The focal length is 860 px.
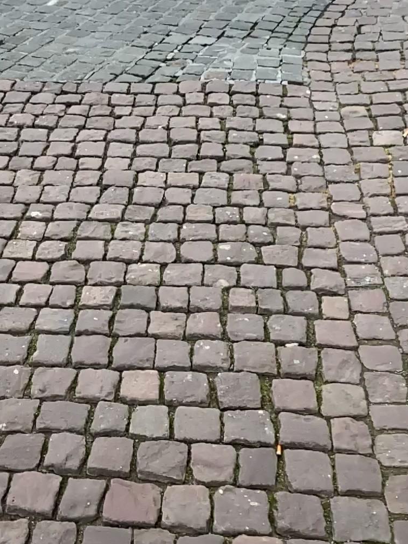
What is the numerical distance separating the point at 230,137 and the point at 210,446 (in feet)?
5.09

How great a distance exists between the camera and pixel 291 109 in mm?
3443

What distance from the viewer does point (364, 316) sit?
2.34 metres

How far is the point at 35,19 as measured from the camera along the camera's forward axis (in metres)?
4.28

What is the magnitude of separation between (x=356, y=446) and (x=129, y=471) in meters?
0.50

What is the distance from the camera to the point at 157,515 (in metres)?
1.79

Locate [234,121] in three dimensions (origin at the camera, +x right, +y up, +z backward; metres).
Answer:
(0.12, 0.59, -3.35)

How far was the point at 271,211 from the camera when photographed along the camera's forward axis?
2.78 m

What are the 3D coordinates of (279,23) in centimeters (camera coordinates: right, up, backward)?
(38, 124, -426)

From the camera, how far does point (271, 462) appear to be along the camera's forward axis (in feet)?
6.30

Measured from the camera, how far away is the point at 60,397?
2.07 m

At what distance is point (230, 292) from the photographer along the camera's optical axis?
2416 mm

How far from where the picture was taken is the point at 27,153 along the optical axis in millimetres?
3100

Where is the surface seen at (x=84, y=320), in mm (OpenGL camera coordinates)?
(-320, -129, -2310)
